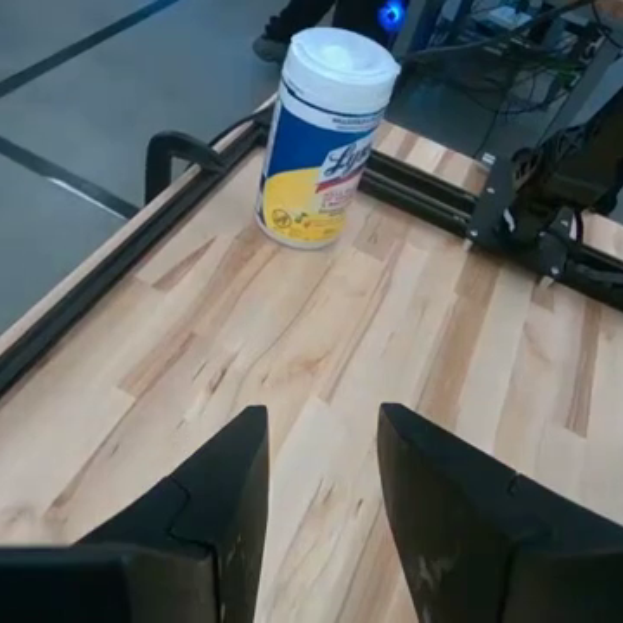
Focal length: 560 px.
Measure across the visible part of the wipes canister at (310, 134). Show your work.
Real span ≈ 10.4 cm
Endpoints: (271, 121), (368, 155)
Apparent span = √((368 − 271)² + (155 − 121)²) = 103 px
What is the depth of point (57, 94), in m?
2.227
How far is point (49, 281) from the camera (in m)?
1.645
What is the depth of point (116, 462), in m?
0.460
